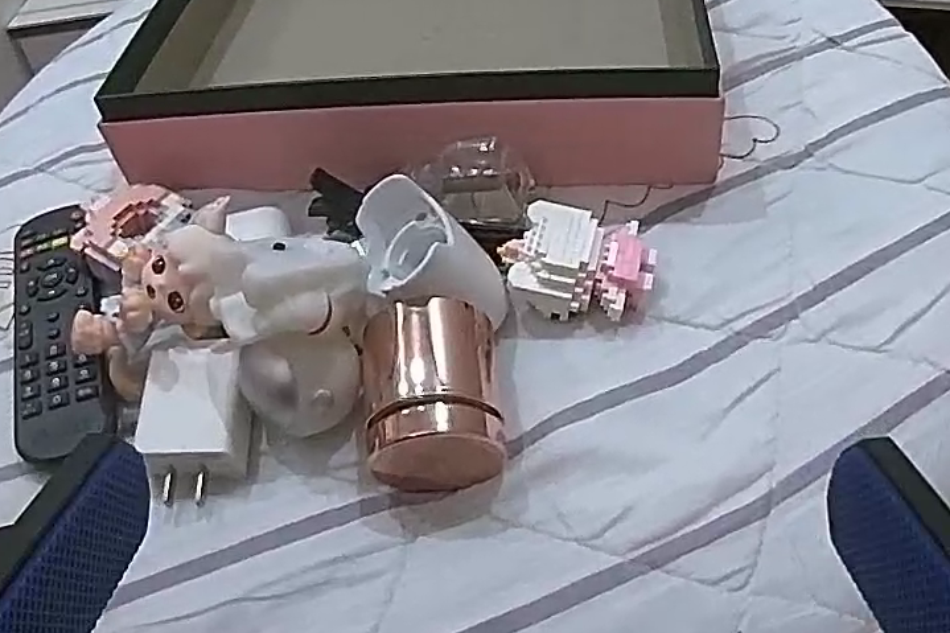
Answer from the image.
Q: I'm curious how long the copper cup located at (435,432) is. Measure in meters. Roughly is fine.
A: I'd guess 0.06 m.
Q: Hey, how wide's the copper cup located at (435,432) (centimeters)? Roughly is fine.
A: Best guess: 4 cm.
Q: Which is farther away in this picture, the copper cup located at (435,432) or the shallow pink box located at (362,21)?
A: I think the shallow pink box.
